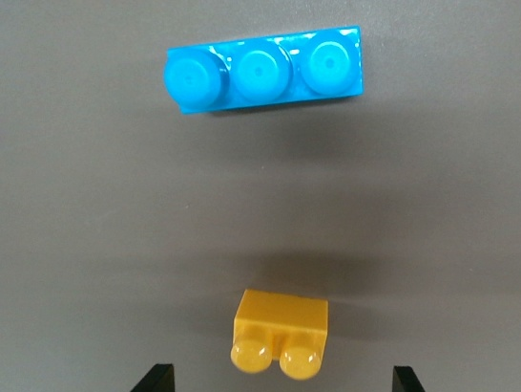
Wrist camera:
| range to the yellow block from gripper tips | 3.1 inches |
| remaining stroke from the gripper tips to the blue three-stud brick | 0.7 inches |
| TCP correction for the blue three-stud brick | Left by 0.4 inches, up by 5.4 inches |
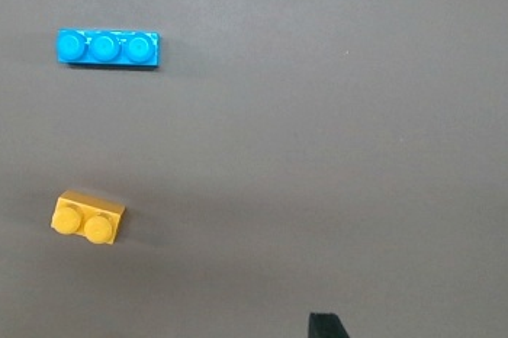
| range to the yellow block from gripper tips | 14.9 inches |
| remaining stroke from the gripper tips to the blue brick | 14.4 inches |
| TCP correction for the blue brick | Left by 2.2 inches, up by 3.6 inches |
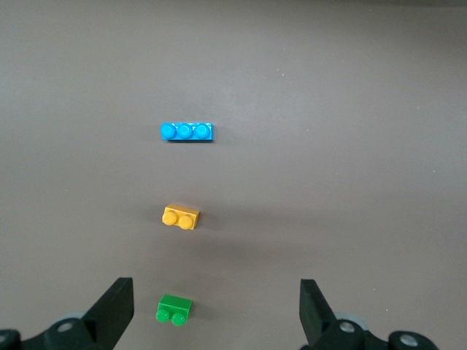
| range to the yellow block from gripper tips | 15.3 inches |
